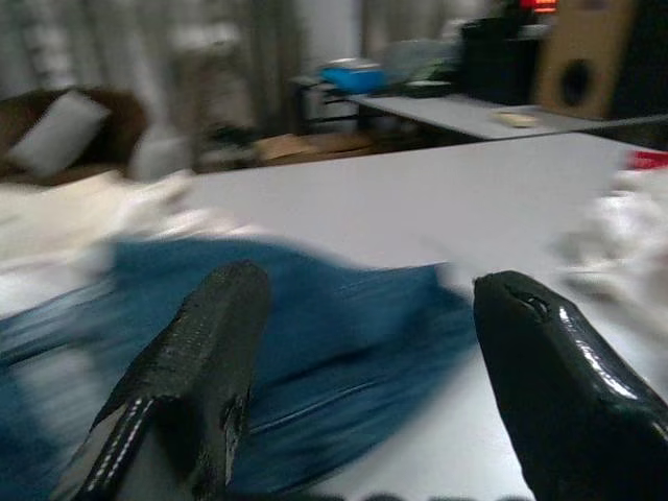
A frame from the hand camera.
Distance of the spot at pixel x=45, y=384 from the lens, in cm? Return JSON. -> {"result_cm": 18.9}
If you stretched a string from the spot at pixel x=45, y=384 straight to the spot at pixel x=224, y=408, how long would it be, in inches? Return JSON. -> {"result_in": 6.6}
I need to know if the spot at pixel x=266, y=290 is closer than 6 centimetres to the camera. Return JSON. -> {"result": false}
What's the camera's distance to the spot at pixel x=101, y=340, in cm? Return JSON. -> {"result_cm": 20.2}
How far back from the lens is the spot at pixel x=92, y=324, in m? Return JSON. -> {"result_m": 0.207}
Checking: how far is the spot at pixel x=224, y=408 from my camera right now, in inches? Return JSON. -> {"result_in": 2.8}
